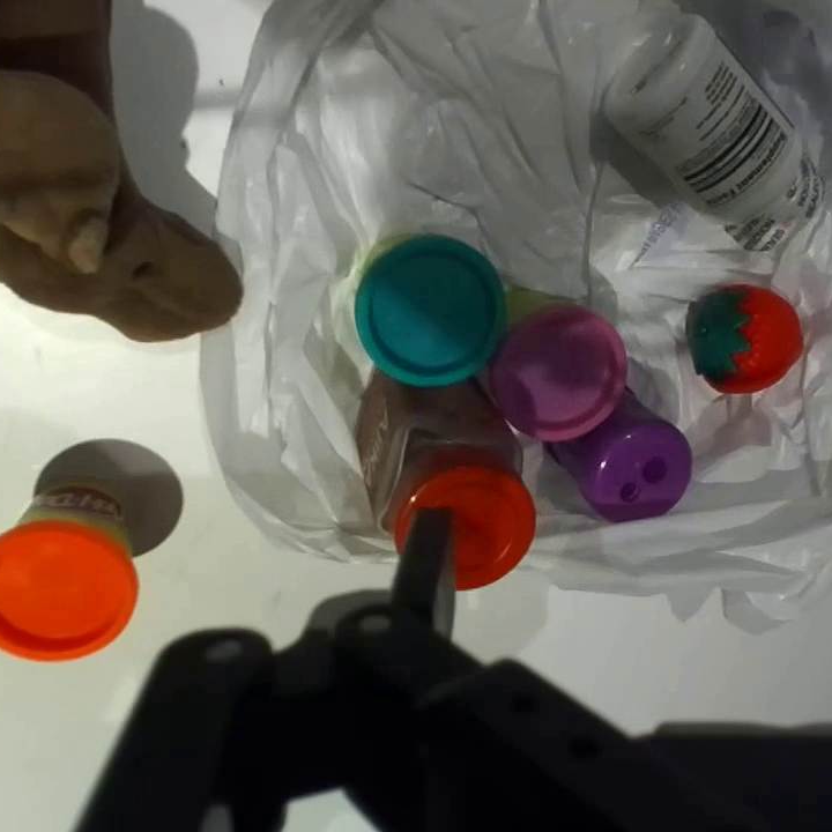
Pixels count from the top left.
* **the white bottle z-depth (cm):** 28.8
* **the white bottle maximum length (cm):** 9.2
